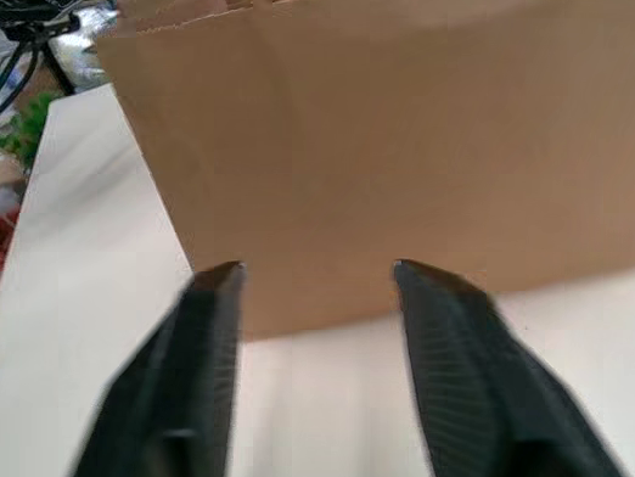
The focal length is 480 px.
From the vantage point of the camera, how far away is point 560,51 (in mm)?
149

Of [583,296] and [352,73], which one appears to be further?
[583,296]

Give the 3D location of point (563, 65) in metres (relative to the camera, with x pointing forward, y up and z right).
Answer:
(0.151, 0.054, 0.076)

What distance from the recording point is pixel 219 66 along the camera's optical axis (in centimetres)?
14.2

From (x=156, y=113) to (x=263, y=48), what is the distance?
4.1 centimetres

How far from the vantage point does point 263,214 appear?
17.5cm

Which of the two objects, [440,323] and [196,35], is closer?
[440,323]

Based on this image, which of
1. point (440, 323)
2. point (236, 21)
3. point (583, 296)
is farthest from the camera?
point (583, 296)

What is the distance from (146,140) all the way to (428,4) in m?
0.10

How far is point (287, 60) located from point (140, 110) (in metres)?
0.05

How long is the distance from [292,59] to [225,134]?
0.03m

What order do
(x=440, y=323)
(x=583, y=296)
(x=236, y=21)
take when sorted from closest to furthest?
1. (x=440, y=323)
2. (x=236, y=21)
3. (x=583, y=296)

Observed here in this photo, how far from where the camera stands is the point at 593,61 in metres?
0.15

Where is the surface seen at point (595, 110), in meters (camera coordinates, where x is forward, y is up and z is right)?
(0.161, 0.042, 0.091)

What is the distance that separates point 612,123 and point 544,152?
0.02m

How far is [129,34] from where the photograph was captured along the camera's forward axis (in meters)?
0.14

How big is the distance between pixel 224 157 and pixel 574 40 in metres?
0.12

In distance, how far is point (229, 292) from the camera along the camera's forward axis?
3.22 inches

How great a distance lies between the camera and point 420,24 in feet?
0.46

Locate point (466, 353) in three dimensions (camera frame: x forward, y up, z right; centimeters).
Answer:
(6.8, -1.6, 2.1)

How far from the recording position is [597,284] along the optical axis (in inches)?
8.08

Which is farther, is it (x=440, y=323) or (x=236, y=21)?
(x=236, y=21)

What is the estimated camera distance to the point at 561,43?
0.484ft
